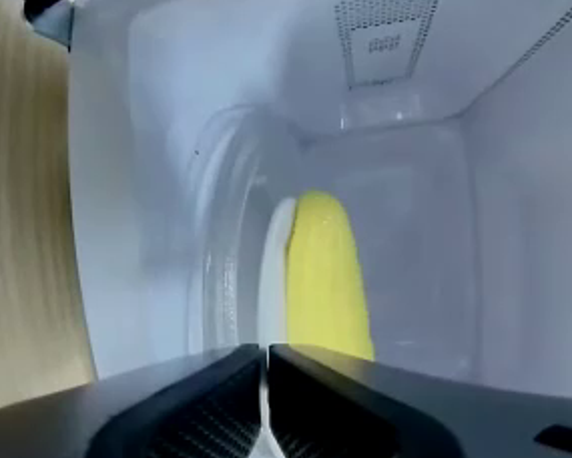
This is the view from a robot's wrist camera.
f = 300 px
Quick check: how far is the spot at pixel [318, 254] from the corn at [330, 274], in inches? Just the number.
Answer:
0.4
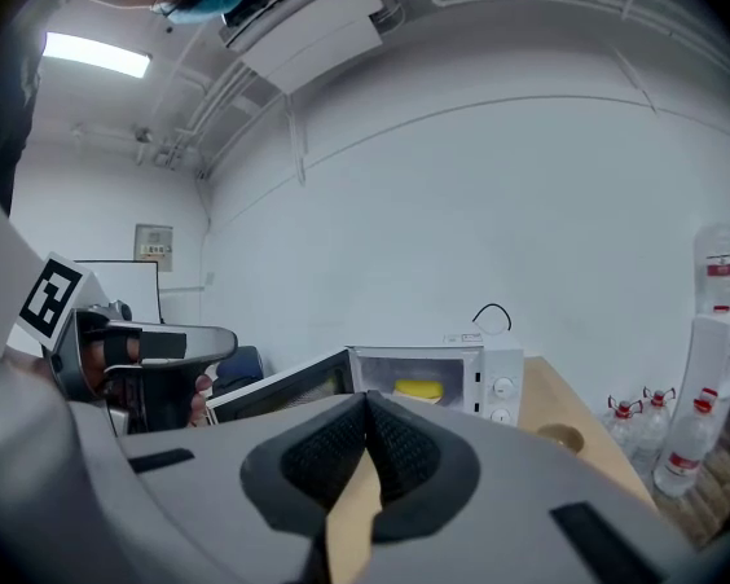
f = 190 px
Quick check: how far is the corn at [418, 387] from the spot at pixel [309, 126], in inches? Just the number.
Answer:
68.2
